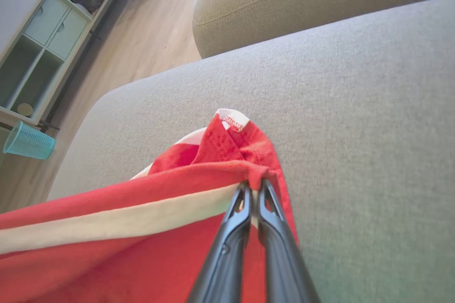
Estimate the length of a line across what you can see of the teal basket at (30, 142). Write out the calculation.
True size ≈ 21.1 cm
Edges: (23, 155), (37, 130)
Apparent size = √((37 − 23)² + (155 − 130)²) = 29 px
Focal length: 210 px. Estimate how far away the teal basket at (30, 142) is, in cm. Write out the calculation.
Distance = focal length × true size / apparent size = 210 × 21.1 / 29 = 152.8 cm
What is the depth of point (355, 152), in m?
0.150
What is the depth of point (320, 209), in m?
0.148
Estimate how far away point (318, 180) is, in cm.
15.5
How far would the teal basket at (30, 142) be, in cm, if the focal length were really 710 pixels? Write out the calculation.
Distance = focal length × true size / apparent size = 710 × 21.1 / 29 = 516.6 cm
